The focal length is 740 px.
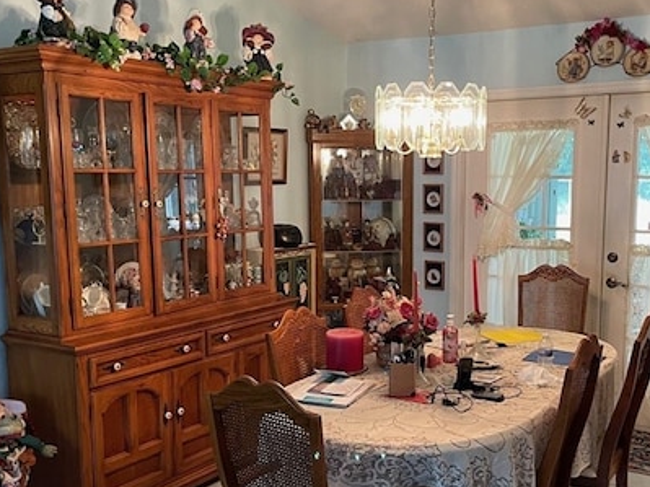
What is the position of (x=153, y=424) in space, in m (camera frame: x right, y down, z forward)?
(-0.75, 0.80, 3.34)

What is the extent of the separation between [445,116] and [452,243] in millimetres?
2026

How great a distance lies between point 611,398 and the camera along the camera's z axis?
9.88 feet

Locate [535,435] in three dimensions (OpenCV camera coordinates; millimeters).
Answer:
(665, 609, 2280)

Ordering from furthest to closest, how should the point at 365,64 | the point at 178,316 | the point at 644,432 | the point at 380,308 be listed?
the point at 365,64, the point at 644,432, the point at 178,316, the point at 380,308

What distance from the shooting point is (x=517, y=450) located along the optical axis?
7.05ft

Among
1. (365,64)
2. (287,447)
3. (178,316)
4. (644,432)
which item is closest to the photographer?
(287,447)

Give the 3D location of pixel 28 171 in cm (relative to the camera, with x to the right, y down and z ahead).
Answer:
(-118, -28, 313)

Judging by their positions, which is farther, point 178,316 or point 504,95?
point 504,95

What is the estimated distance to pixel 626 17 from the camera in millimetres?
4022

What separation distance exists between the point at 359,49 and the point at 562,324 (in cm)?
233

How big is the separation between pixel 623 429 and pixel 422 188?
2415 mm

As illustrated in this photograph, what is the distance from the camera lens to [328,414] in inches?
92.2

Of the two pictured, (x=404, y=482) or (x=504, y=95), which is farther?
(x=504, y=95)

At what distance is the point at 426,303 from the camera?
4.99 meters

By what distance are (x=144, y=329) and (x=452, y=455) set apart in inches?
66.8

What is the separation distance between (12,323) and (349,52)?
287 centimetres

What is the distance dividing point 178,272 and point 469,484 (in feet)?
6.45

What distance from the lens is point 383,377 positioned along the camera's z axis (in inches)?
107

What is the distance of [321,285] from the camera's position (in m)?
4.86

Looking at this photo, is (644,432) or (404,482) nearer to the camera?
(404,482)

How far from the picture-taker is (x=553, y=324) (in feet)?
13.0

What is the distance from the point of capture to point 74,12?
11.5 feet
